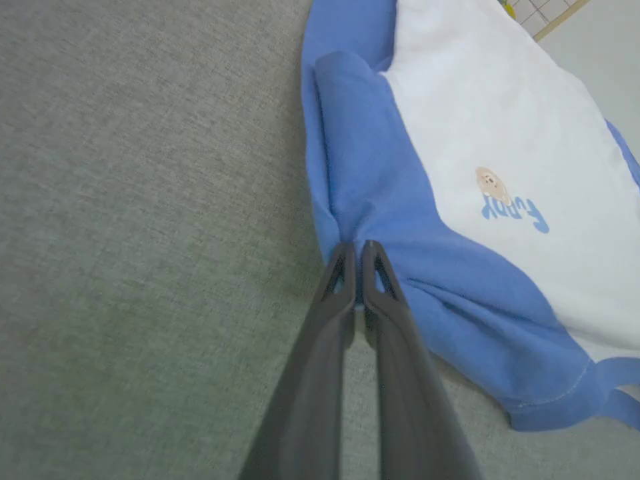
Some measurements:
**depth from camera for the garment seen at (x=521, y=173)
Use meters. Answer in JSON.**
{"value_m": 0.219}

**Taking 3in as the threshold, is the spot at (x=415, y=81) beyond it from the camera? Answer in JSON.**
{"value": true}

